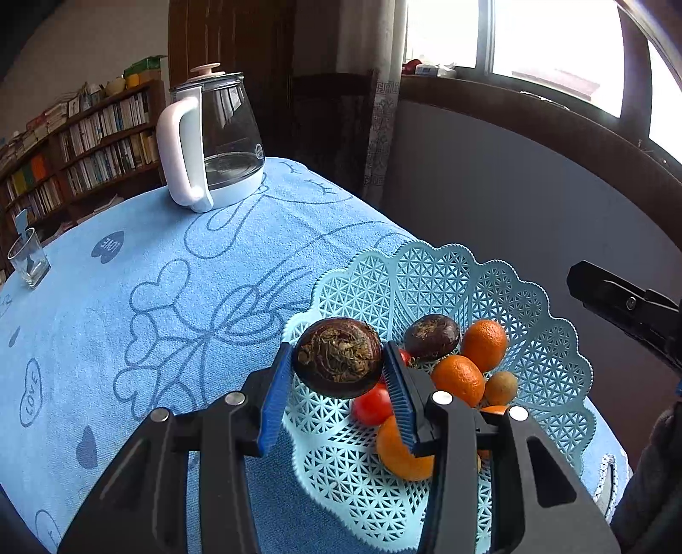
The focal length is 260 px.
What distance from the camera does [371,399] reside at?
143 mm

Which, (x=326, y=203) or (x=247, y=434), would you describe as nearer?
(x=247, y=434)

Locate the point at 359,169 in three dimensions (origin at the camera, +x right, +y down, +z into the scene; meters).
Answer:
(0.091, -0.459, 1.014)

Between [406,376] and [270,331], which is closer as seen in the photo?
[406,376]

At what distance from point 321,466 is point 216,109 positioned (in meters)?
0.379

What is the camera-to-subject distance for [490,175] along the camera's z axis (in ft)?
1.985

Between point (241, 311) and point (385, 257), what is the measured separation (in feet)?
0.412

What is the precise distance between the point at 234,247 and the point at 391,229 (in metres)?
0.180

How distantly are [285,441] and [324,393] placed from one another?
63 mm

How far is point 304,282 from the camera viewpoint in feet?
0.779

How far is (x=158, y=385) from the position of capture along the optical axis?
0.504ft

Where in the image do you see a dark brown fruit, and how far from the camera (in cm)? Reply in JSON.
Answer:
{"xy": [338, 357], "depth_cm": 10.9}

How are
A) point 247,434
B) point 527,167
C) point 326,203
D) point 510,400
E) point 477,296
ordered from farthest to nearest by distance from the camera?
point 527,167, point 326,203, point 477,296, point 510,400, point 247,434

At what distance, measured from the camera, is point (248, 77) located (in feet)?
4.013

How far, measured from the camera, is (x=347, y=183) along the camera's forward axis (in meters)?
1.092

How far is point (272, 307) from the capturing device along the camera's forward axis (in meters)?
0.216

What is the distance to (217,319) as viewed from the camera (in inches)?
7.93

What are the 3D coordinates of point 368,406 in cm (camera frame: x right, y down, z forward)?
(1.8, 7.4, 14.1)

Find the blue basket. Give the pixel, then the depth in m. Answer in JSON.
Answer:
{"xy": [550, 341], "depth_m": 0.153}
